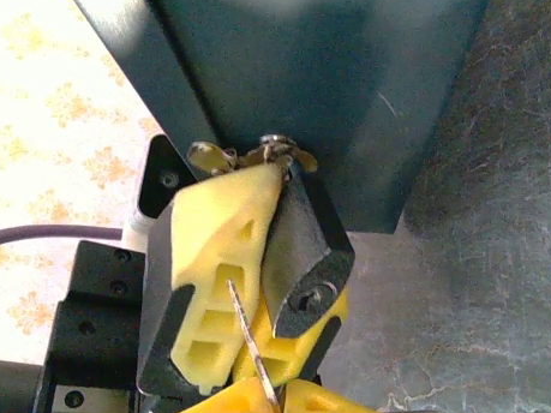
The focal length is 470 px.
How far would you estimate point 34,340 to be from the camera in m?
0.631

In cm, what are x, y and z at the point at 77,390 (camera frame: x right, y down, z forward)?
(-6.4, 6.0, 14.9)

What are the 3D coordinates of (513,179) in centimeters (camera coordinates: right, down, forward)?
(8.1, -0.9, 15.9)

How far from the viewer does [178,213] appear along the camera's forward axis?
136 millimetres

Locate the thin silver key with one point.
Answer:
(251,347)

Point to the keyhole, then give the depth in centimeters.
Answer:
[310,299], 11.2 centimeters

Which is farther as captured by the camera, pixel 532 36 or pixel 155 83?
pixel 532 36

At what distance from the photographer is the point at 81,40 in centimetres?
63.3

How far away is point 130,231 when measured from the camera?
20.9 cm

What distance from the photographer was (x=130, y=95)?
65.5 cm

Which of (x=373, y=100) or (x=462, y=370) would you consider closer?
(x=373, y=100)

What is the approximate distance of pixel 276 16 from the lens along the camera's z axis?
0.296ft

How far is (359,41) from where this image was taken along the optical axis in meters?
0.093

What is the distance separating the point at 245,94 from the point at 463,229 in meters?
0.108

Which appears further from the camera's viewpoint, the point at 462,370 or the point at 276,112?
the point at 462,370

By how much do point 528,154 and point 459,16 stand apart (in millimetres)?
88

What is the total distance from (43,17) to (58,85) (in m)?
0.087

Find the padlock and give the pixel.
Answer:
(305, 259)

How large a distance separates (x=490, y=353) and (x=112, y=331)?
129 millimetres

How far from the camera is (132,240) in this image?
20.7 centimetres
